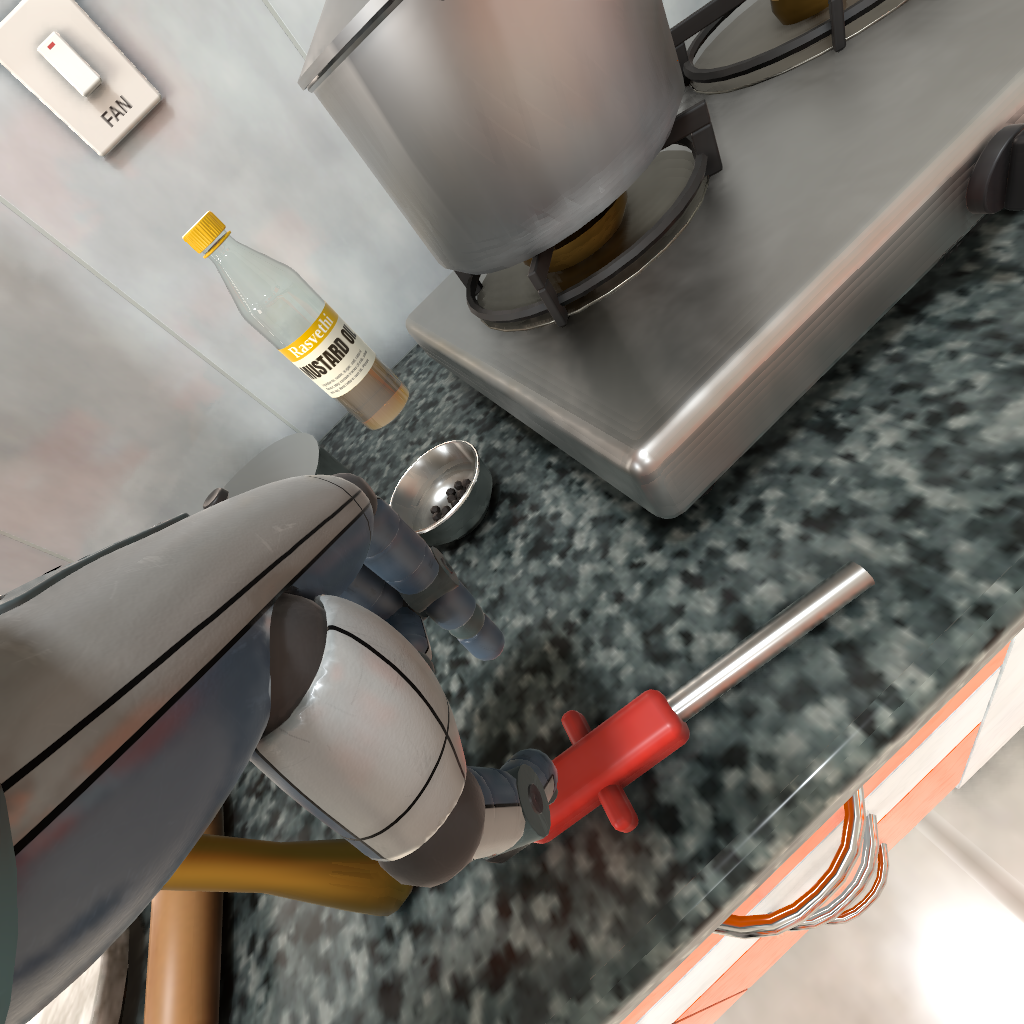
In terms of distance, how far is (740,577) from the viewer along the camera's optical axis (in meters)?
0.25

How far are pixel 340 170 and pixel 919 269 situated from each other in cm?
53.4

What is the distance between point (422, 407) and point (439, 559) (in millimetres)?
414

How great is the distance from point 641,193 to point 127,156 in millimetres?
462

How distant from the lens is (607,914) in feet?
0.68

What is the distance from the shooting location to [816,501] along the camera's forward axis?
25.2 cm

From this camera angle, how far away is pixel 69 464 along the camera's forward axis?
1.767 feet

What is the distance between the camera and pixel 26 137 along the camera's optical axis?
1.369ft

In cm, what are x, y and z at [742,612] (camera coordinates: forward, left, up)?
(24.3, -11.3, -4.9)

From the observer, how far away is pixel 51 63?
1.296 ft

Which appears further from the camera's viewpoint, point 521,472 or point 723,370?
point 521,472

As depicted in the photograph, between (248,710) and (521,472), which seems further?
(521,472)

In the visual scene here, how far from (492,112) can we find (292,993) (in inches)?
17.95

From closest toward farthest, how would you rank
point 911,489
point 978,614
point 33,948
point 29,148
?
point 33,948 → point 978,614 → point 911,489 → point 29,148

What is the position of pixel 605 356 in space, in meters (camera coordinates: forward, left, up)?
(0.272, -0.051, 0.085)

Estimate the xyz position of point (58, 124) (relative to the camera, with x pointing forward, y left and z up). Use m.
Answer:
(0.422, 0.386, 0.330)

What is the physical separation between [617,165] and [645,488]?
0.17 meters

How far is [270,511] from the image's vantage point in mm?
91

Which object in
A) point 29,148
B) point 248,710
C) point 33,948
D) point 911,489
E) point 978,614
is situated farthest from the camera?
point 29,148

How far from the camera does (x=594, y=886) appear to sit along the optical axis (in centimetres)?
21.4

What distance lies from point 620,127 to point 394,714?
292 millimetres

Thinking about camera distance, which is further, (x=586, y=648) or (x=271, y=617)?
(x=586, y=648)

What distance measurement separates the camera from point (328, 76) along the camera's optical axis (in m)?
0.24
